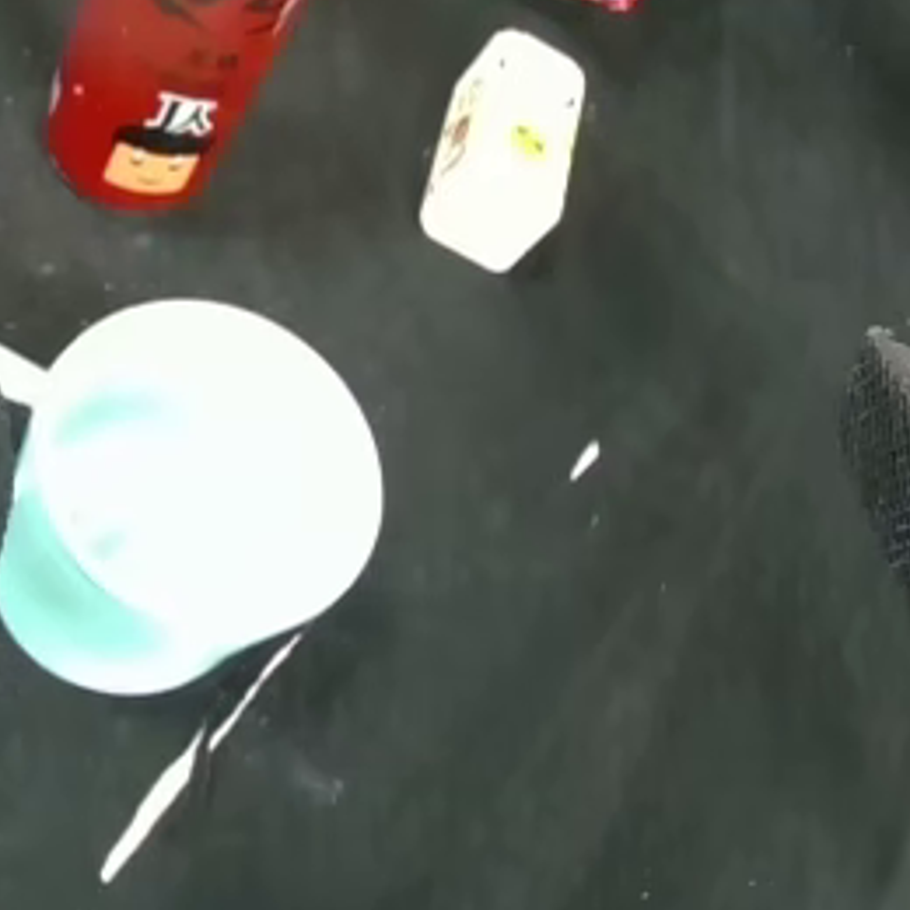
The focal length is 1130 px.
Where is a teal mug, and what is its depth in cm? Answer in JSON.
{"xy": [183, 488], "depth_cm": 24.3}
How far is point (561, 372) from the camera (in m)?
0.436
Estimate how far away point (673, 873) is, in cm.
36.7
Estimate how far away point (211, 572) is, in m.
0.237
